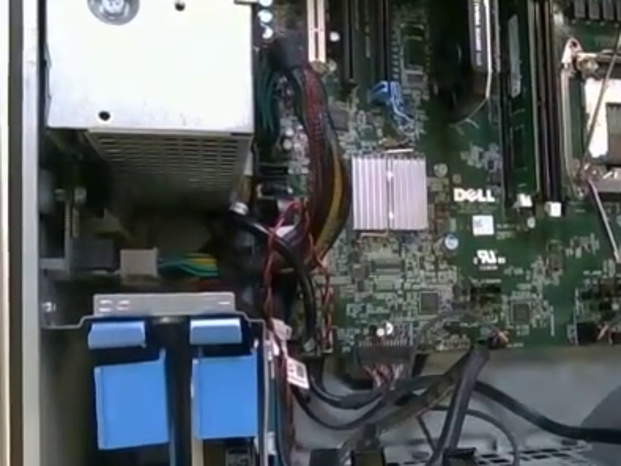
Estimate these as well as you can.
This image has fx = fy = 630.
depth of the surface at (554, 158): 37.0 cm
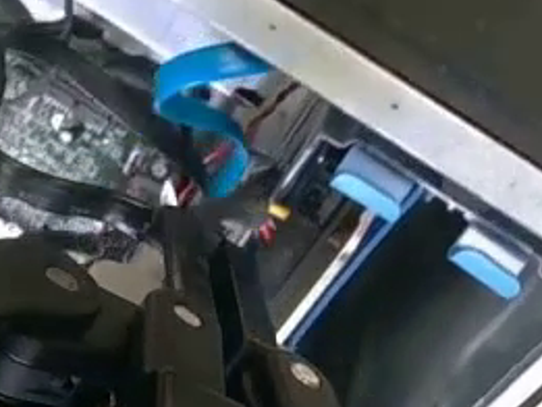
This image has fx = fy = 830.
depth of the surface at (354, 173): 18.1 cm
